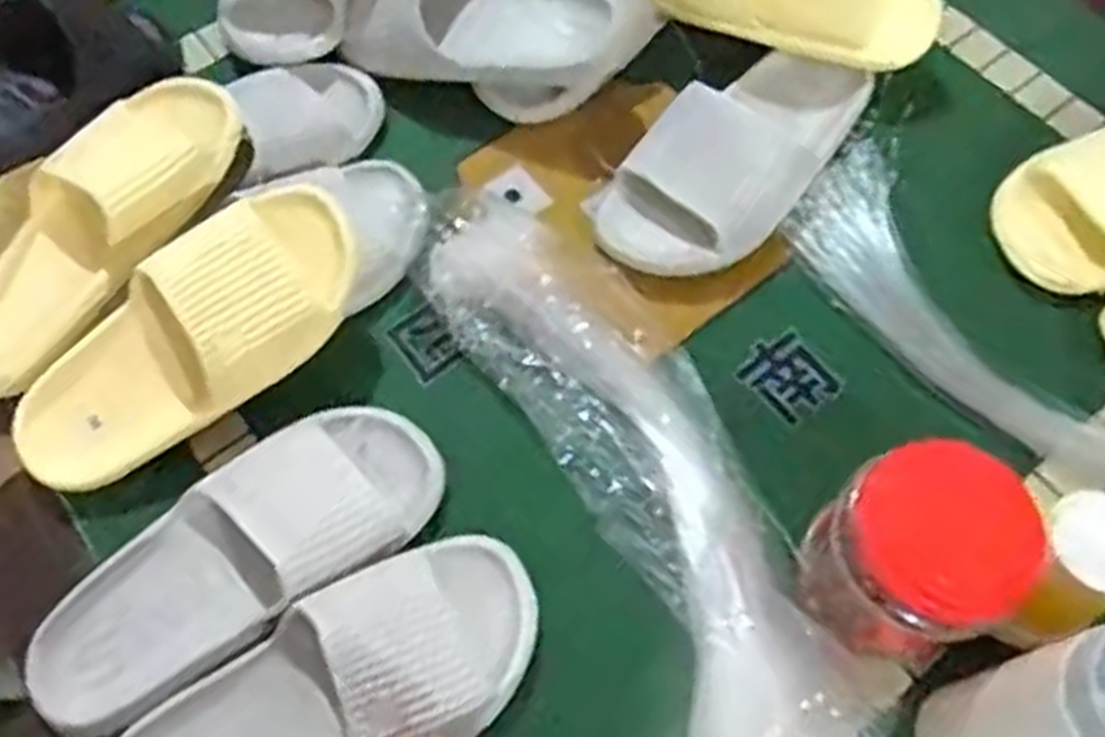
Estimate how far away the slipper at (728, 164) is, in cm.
75.9
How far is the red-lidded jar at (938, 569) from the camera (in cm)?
54.4
